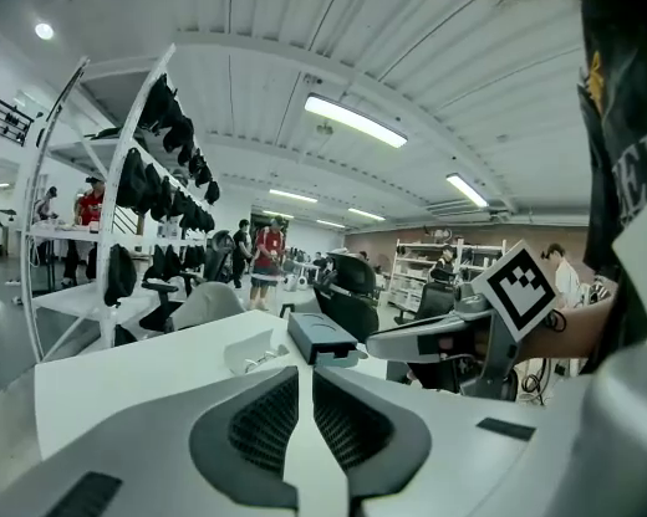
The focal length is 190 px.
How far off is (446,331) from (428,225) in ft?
17.447

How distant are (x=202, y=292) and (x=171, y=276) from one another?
0.344 metres

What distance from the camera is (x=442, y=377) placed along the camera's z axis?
0.175 meters

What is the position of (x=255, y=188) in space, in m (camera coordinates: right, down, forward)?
(-1.708, -1.837, 4.520)

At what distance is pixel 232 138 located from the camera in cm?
280.4

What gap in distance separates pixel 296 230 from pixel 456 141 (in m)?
3.764

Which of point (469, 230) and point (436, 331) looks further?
point (469, 230)

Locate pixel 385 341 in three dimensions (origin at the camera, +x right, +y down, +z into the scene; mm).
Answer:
(68, 88, 190)

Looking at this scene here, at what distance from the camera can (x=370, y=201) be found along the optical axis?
16.021 feet

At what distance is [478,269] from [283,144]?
4.530m

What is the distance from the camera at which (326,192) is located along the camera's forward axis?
465.0cm

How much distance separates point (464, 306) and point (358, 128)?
2.292 m

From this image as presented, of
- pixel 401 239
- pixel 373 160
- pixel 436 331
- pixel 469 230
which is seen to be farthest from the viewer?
pixel 401 239

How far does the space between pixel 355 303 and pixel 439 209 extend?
4588mm

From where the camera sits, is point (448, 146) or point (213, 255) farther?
point (448, 146)

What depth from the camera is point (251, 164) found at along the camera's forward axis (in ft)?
12.534

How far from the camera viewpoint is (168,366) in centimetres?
31.0

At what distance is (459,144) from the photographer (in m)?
2.055

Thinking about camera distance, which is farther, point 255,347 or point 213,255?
point 213,255

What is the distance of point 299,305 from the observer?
64.48 inches

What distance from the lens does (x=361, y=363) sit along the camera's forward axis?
532mm

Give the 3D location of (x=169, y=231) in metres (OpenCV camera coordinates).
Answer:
(-1.944, -0.379, 1.950)

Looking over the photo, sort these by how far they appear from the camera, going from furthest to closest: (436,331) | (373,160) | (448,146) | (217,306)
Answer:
(373,160), (448,146), (217,306), (436,331)
